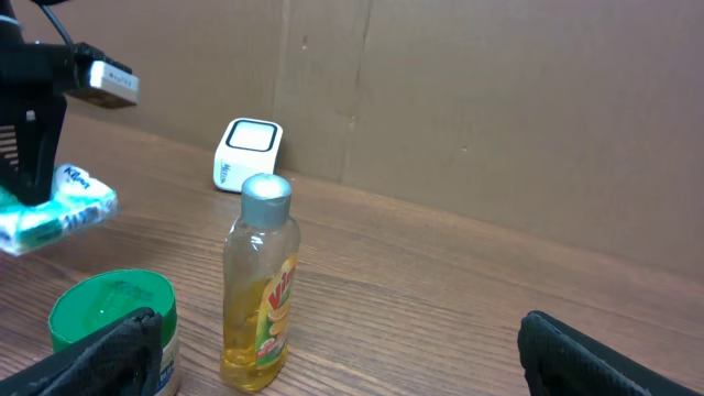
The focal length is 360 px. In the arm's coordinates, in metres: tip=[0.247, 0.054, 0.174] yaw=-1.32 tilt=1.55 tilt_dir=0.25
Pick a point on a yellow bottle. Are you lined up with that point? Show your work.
Yellow bottle: pixel (265, 234)
Going straight down, the gripper lands: below the image
Gap right in the image ≈ -0.044 m
Gap up in the image ≈ 0.120 m
Image right, in the arm's axes = (cos(yaw), sin(yaw)) = (cos(-1.32), sin(-1.32)) = (0.248, -0.969)
Image up, in the arm's axes = (-sin(yaw), cos(yaw)) = (0.969, 0.248)
Move = gap right × image right + gap up × image up = -0.044 × (0.248, -0.969) + 0.120 × (0.969, 0.248) = (0.105, 0.072) m
New position = tip + move = (0.247, 0.054) + (0.105, 0.072) = (0.352, 0.126) m
Length of the move = √(0.105² + 0.072²) = 0.127 m
Lined up (within 0.02 m)? 0.127 ≥ 0.02, so no
